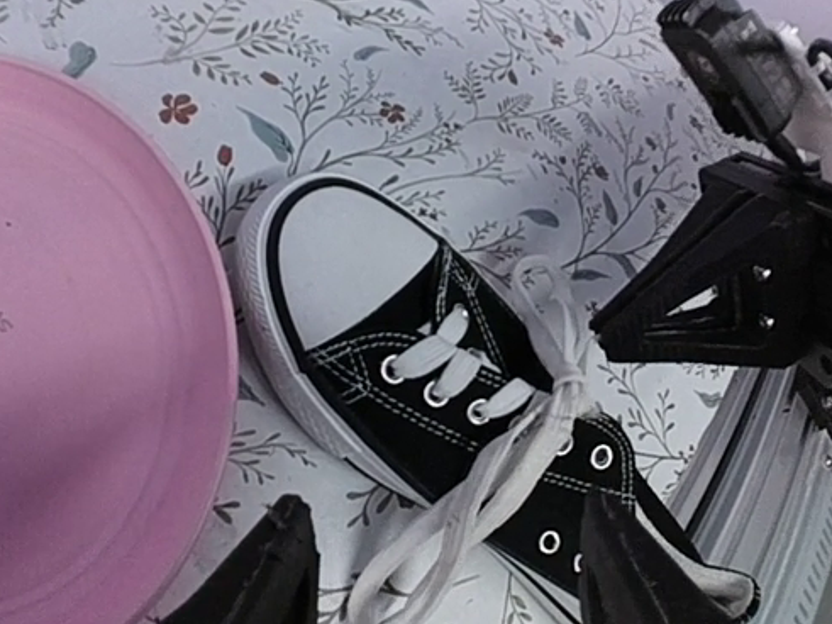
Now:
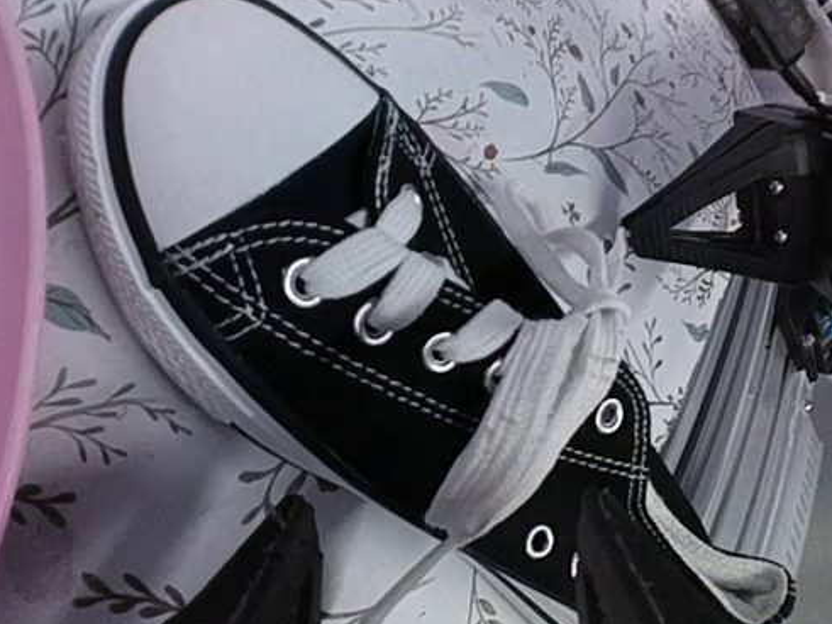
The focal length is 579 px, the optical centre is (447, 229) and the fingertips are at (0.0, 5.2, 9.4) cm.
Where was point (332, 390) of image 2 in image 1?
[411, 436]
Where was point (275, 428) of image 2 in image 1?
[375, 459]
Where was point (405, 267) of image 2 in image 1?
[455, 358]
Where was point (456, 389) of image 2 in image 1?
[490, 435]
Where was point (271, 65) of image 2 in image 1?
[368, 233]
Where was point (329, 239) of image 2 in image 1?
[408, 343]
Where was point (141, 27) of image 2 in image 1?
[285, 213]
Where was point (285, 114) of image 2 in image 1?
[378, 265]
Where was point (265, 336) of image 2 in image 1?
[369, 401]
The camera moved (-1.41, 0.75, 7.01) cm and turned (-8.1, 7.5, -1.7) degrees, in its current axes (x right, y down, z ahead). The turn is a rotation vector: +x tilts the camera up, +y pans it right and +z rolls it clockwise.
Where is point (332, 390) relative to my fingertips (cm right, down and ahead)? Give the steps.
Match in image 1: (411, 436)
Lens distortion: too large to triangulate
Depth ≈ 10.7 cm
Right of the camera = (x - centre x) * depth / focal length = (332 - 447) * 10.7 / 579 = -2.1 cm
Down from the camera = (y - centre y) * depth / focal length = (390 - 229) * 10.7 / 579 = 3.0 cm
From the fingertips = (right, down, depth) - fingertips = (-2.1, 3.0, 10.7) - (0.0, 5.2, 9.4) = (-2.1, -2.2, 1.3) cm
Between the fingers? no
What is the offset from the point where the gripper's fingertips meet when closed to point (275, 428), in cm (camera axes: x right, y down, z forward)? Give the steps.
Match in image 1: (375, 459)
Lens distortion: too large to triangulate
Depth ≈ 10.4 cm
Right of the camera ≈ -3.3 cm
Down from the camera ≈ 3.8 cm
From the fingertips = (right, down, depth) - fingertips = (-3.3, 3.8, 10.4) - (0.0, 5.2, 9.4) = (-3.3, -1.4, 1.0) cm
Between the fingers? maybe
